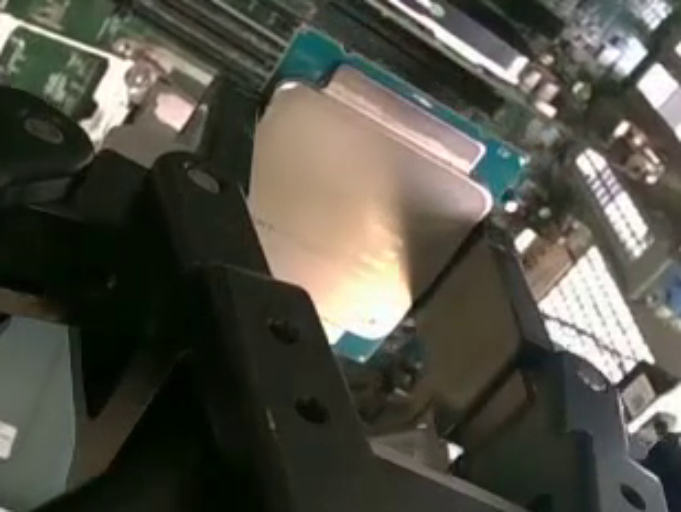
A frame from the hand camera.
Measured in 3D, the distance from the spot at x=620, y=380 to the spot at x=640, y=166 is 85 mm.
The spot at x=448, y=76 lies at roughly 373 mm from the camera.
The distance from the camera to the spot at x=314, y=484 is 71 mm.
Between the spot at x=560, y=455 and the spot at x=620, y=380, the object deeper in the scene is the spot at x=620, y=380.
